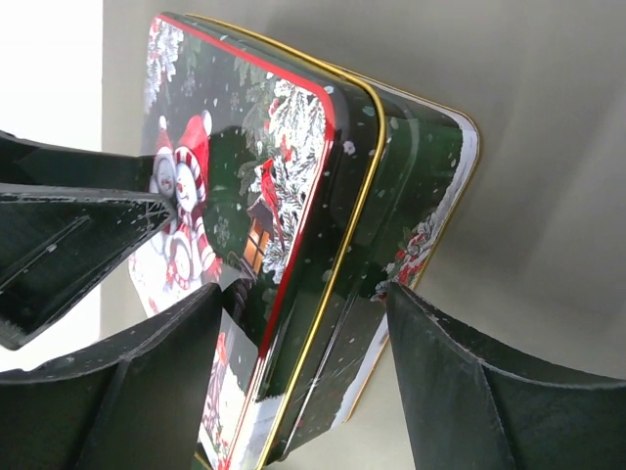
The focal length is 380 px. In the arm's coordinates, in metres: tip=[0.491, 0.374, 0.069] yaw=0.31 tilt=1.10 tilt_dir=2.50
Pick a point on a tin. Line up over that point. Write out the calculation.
Tin: pixel (314, 180)
Going straight down, the gripper lands at: (303, 290)
Gap right in the image ≈ 0.041 m
Gap up in the image ≈ 0.038 m
Image right, in the arm's axes = (cos(yaw), sin(yaw)) = (cos(0.31), sin(0.31)) = (0.952, 0.305)
Image up, in the arm's axes = (-sin(yaw), cos(yaw)) = (-0.305, 0.952)
Move = gap right × image right + gap up × image up = 0.041 × (0.952, 0.305) + 0.038 × (-0.305, 0.952) = (0.027, 0.049) m
Goal = tip + move = (0.491, 0.374) + (0.027, 0.049) = (0.518, 0.423) m
Length of the move = √(0.027² + 0.049²) = 0.056 m
Lined up to begin with (within 0.02 m)? 0.056 ≥ 0.02, so no
